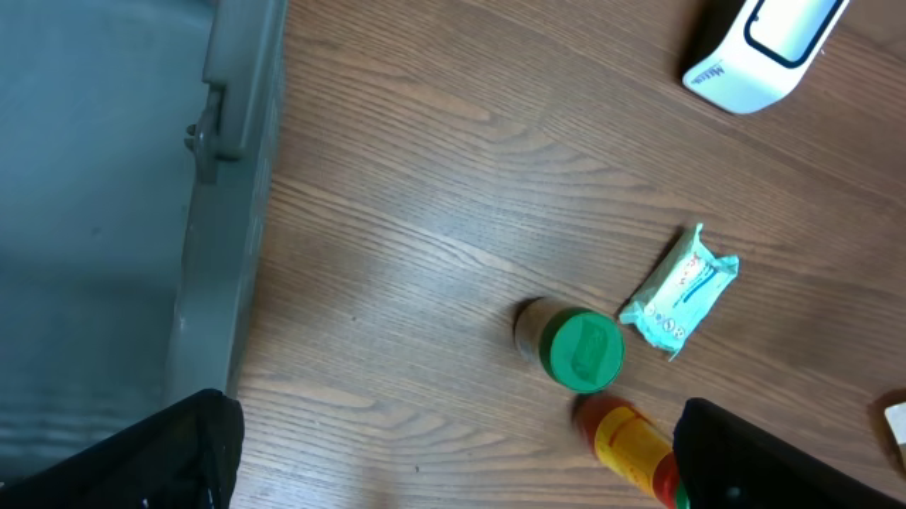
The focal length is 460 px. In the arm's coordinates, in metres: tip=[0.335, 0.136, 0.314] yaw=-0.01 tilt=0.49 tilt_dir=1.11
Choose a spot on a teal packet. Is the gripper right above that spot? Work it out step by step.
Teal packet: at (671, 303)
Spot straight below the gripper: (370, 284)
Gap right in the picture ≈ 0.285 m
Gap up in the picture ≈ -0.016 m
Picture right, in the arm's axes = (cos(yaw), sin(yaw)) = (cos(-0.01), sin(-0.01)) = (1.000, -0.010)
Picture up, in the arm's axes = (-sin(yaw), cos(yaw)) = (0.010, 1.000)
Move = gap right × picture right + gap up × picture up = 0.285 × (1.000, -0.010) + (-0.016) × (0.010, 1.000) = (0.285, -0.019) m
Goal = tip + move = (0.335, 0.136) + (0.285, -0.019) = (0.620, 0.117) m
Distance to move = √(0.285² + (-0.019)²) = 0.286 m
Lined up (within 0.02 m)? 0.286 ≥ 0.02, so no
